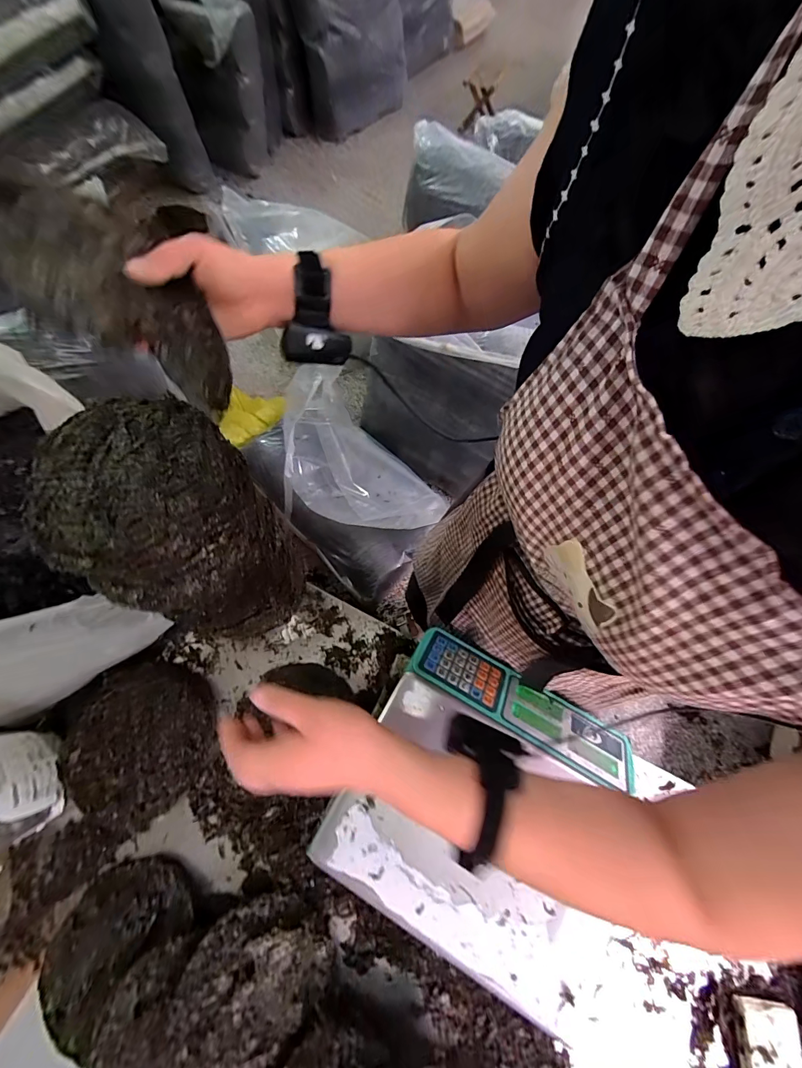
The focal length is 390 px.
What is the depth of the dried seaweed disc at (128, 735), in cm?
61.5
